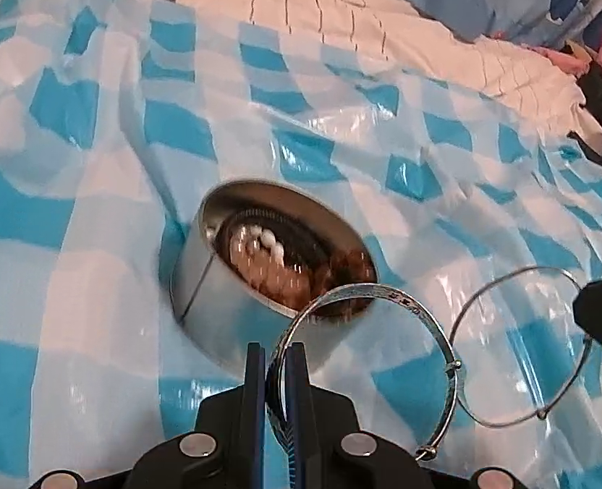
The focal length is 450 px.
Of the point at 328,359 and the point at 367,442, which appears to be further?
the point at 328,359

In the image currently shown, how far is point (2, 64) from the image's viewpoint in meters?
0.24

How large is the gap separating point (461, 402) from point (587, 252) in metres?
0.25

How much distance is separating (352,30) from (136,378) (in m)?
0.64

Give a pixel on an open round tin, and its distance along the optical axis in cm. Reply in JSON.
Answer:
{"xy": [199, 281], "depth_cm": 19.8}

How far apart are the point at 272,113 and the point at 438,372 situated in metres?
0.24

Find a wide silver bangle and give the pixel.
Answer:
[362,290]

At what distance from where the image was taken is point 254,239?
0.24 m

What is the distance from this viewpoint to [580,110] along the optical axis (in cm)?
87.3

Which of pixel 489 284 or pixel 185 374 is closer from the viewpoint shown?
pixel 185 374

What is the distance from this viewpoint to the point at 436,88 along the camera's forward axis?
1.752 feet

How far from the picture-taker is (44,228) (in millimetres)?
200

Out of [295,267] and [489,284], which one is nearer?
[295,267]

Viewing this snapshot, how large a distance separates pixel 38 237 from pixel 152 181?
91mm

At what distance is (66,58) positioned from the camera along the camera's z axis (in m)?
0.28

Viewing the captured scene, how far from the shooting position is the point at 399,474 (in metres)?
0.07

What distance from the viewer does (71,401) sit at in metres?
0.15

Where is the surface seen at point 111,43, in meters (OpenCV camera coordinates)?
(-0.146, -0.159, 0.303)

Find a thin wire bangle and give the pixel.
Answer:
[524, 270]

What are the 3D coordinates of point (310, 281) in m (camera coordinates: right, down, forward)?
(0.005, 0.020, 0.242)
